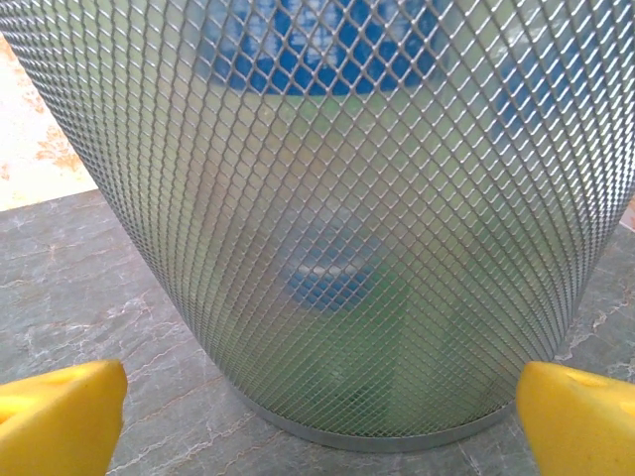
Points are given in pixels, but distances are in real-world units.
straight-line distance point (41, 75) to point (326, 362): 4 inches.
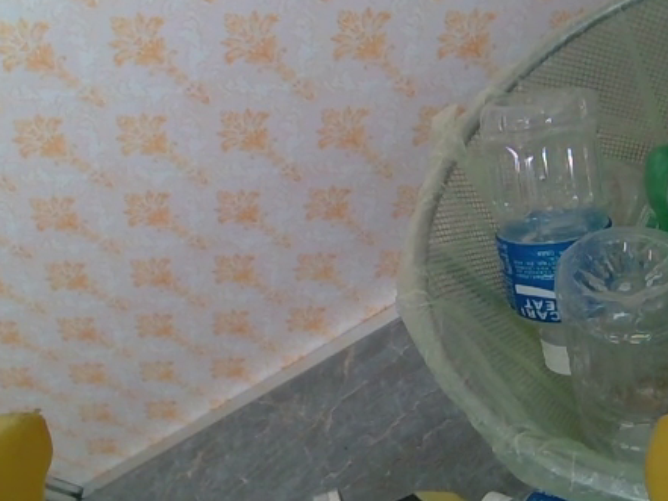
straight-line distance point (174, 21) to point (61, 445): 28 inches.
